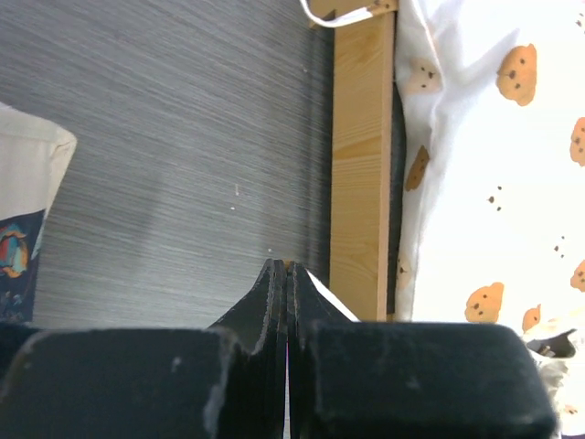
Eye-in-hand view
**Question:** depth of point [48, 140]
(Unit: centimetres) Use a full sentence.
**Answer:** Seen from the camera, point [48, 140] lies at a depth of 22.8 cm.

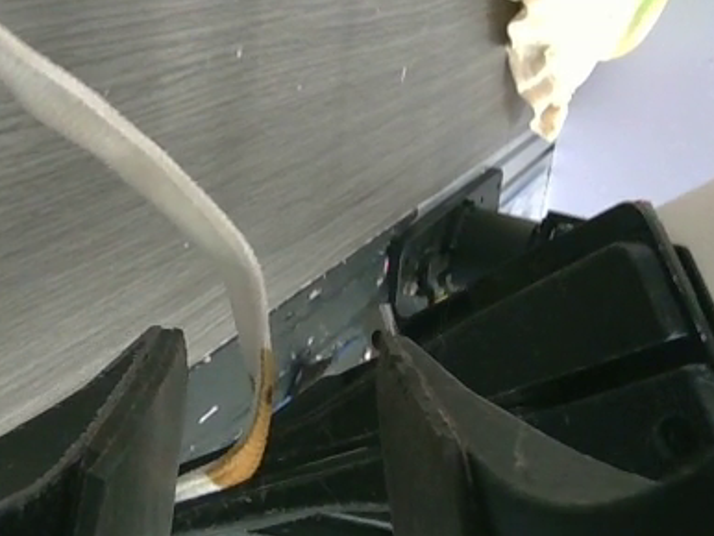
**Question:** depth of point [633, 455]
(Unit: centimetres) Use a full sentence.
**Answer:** Seen from the camera, point [633, 455] lies at a depth of 14.9 cm.

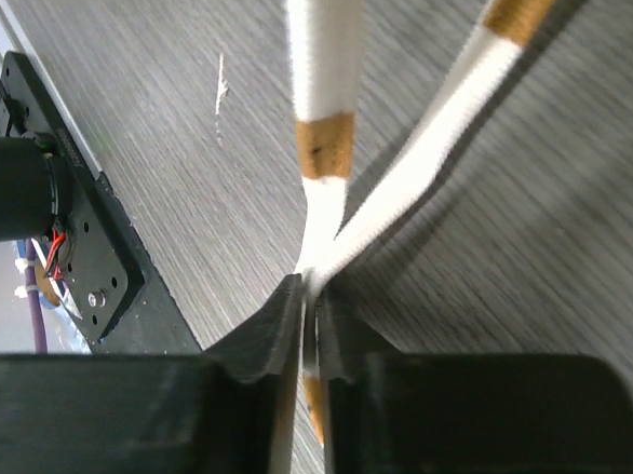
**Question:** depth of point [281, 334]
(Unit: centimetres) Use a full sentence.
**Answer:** Seen from the camera, point [281, 334] lies at a depth of 9.2 cm.

